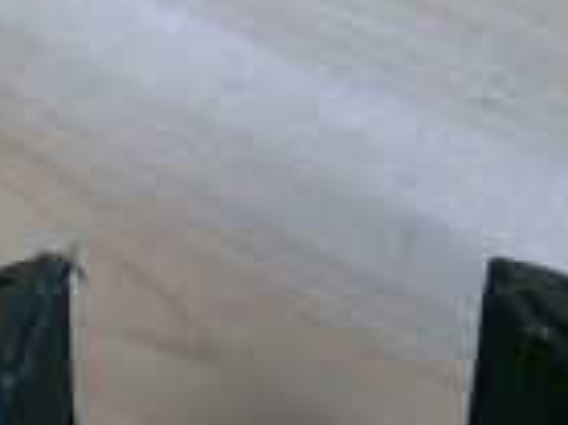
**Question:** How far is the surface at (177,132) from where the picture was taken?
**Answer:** Approx. 0.143 m.

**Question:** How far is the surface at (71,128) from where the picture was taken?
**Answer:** Approx. 0.142 m.

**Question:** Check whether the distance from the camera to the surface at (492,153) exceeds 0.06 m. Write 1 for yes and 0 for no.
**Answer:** 1

